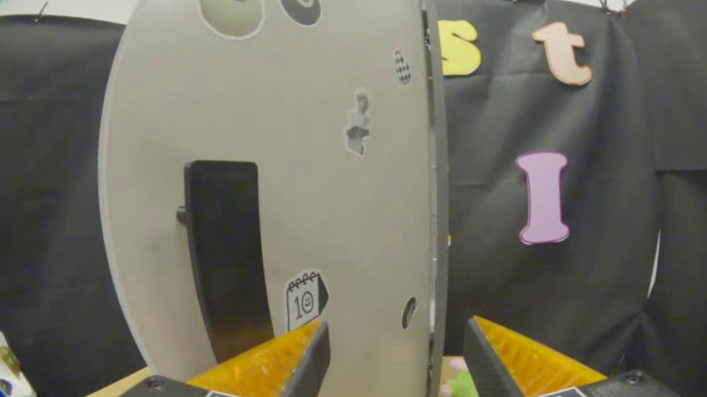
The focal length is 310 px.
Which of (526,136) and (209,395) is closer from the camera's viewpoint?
(209,395)

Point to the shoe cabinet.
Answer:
(281, 169)

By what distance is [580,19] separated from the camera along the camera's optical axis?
696mm

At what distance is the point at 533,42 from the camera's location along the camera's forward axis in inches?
30.38

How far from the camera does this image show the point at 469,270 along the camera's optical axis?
85.7 centimetres

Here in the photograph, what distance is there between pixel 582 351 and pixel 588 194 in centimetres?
64.3

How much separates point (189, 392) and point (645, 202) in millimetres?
1139

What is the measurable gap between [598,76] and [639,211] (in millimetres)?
525

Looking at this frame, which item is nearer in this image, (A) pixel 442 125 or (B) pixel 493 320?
(A) pixel 442 125

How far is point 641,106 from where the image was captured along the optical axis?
25.51 inches

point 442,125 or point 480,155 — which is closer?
point 442,125

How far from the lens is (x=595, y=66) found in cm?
70.0

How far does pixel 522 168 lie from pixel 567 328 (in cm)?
63.4

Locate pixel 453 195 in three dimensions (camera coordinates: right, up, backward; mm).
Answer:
(286, 10, -870)

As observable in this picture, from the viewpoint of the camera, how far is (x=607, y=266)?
0.713m

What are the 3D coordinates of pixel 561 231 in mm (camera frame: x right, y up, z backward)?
(601, -111, -759)

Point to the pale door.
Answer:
[327, 237]

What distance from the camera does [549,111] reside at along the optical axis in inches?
30.41

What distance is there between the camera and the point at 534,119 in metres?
0.790
